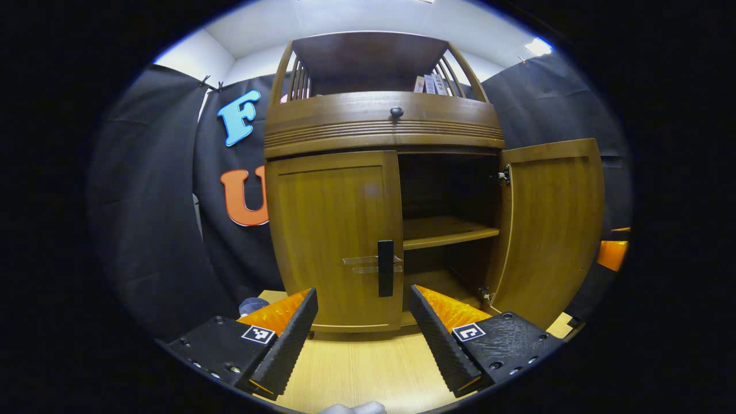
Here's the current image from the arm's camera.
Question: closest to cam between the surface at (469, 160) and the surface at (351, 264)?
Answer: the surface at (351, 264)

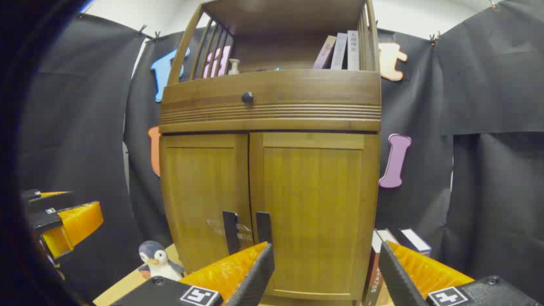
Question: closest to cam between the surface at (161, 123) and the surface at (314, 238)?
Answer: the surface at (314, 238)

